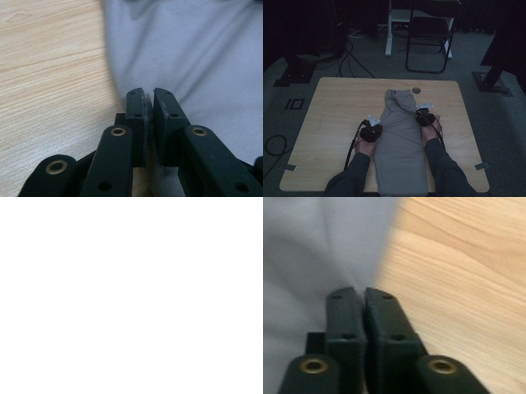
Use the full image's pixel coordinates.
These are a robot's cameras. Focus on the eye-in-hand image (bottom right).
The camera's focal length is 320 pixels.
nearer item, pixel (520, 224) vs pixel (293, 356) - pixel (293, 356)
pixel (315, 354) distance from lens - 73 millimeters
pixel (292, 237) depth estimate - 109 millimeters
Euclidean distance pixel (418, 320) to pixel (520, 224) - 79 millimeters
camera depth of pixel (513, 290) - 149 millimeters
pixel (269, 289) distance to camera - 98 millimeters
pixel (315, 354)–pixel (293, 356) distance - 20 millimeters
